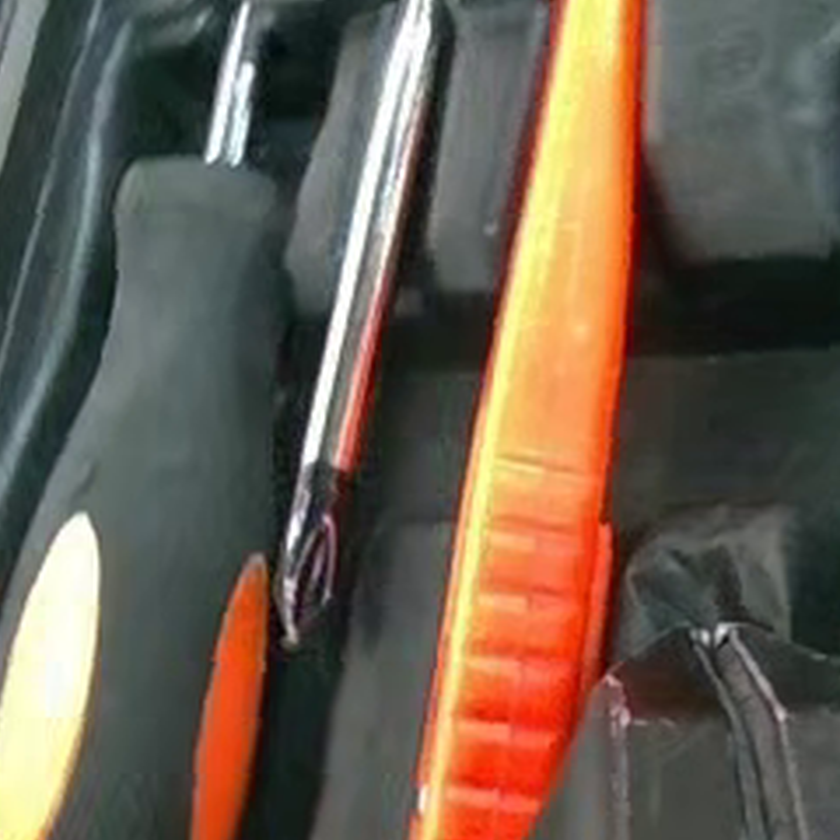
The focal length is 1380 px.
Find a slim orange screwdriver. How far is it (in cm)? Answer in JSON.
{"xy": [519, 502], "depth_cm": 10.4}
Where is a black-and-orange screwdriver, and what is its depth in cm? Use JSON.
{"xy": [117, 694], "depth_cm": 11.9}
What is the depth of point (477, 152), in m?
0.12
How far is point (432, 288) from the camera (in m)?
0.13
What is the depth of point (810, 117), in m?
0.11
